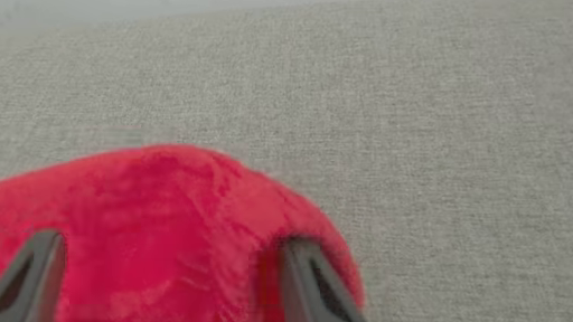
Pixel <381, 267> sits 17.8 centimeters from the camera.
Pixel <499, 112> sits 22.2 centimeters from the camera.
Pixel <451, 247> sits 18.4 centimeters from the camera.
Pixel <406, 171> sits 20.3 centimeters from the camera.
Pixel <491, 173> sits 20.2 centimeters from the camera.
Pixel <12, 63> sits 26.5 centimeters from the camera.
